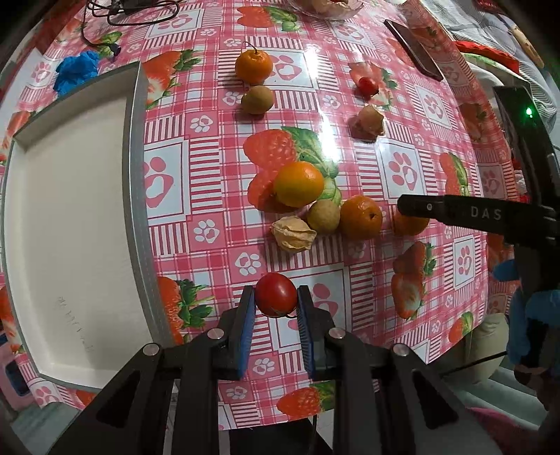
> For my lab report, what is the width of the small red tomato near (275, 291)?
23 mm.
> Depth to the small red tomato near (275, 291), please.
113 mm.
